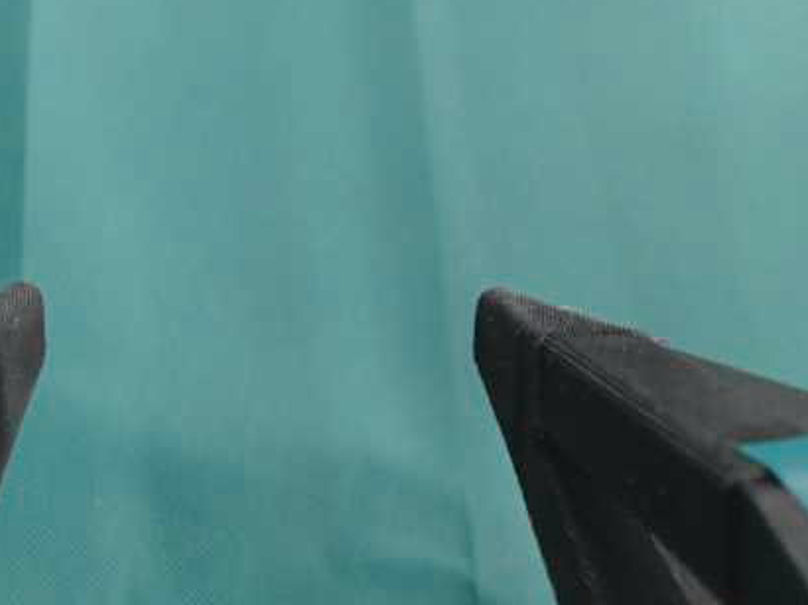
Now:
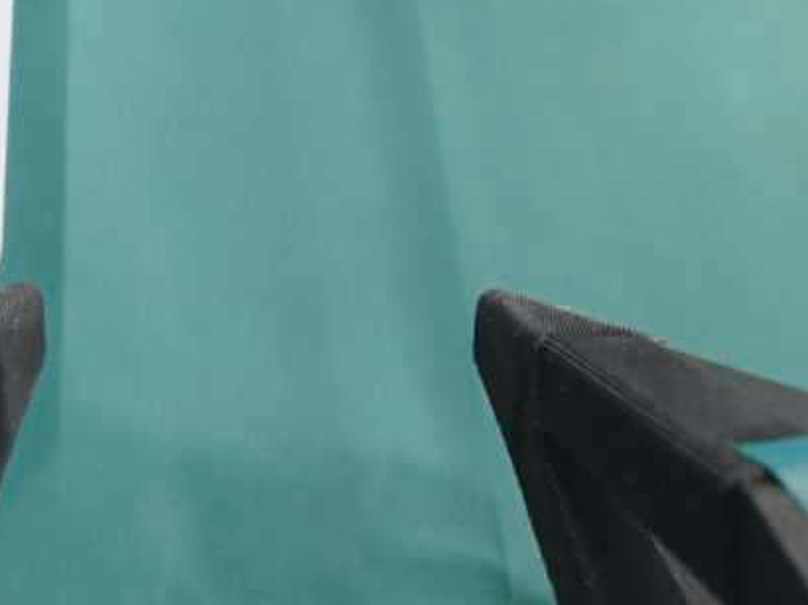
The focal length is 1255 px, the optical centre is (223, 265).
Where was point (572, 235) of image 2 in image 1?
[559, 217]
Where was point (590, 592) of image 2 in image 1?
on the gripper
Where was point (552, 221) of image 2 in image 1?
[539, 201]
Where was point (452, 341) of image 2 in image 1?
[429, 330]
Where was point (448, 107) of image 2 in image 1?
[435, 69]
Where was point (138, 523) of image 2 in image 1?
[97, 519]
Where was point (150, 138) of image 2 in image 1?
[118, 94]
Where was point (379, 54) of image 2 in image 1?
[364, 6]
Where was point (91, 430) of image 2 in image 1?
[49, 417]
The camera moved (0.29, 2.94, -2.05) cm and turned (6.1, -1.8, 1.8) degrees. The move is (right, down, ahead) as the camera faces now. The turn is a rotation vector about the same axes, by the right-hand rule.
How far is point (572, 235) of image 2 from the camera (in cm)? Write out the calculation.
Same point in image 1: (559, 217)
Lens distortion: small
Corrected for the turn = (559, 217) rotated by (-6.1, 1.8, -1.8) degrees = (602, 340)
Parallax in y = 340 - 235 = 105 px
Pixels from centre = 340 - 265 = 75 px
Depth = (focal length * move down - pixels from centre * move ahead) / parallax = (1255 * 2.94 - 75 * (-2.05)) / 105 = (3689.7 - (-153.75)) / 105 = 3843.45 / 105 = 36.6 cm
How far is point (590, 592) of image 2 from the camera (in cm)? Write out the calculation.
Same point in image 1: it moves with the camera, so can't triangulate
Estimated depth: about 12.7 cm
